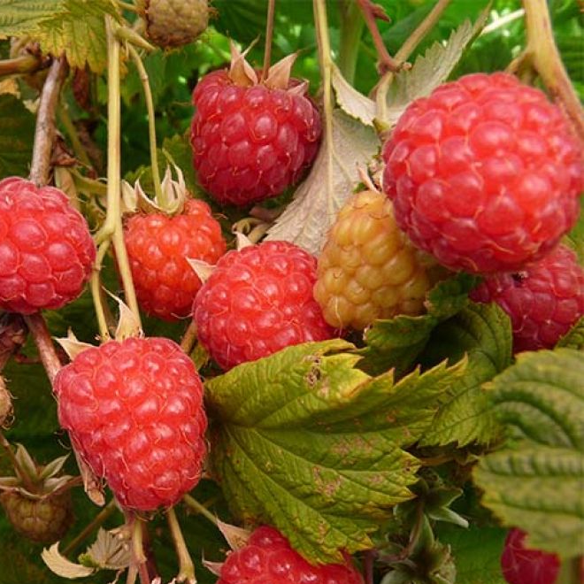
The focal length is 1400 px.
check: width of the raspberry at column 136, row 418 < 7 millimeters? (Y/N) N.
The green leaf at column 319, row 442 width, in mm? 28
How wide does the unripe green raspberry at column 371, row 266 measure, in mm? 17
